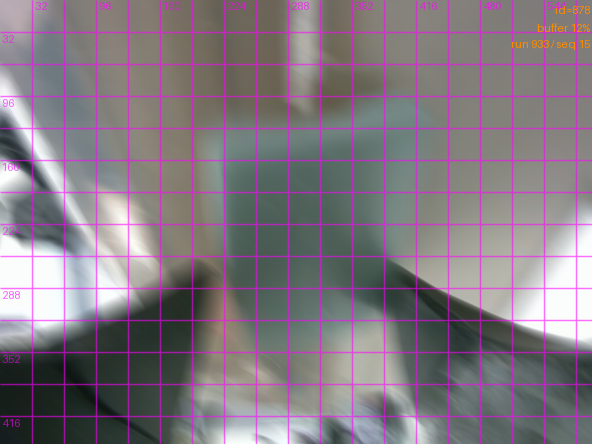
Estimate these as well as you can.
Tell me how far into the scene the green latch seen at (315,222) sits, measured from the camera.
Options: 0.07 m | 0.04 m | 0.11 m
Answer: 0.11 m
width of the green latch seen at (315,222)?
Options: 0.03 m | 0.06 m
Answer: 0.06 m
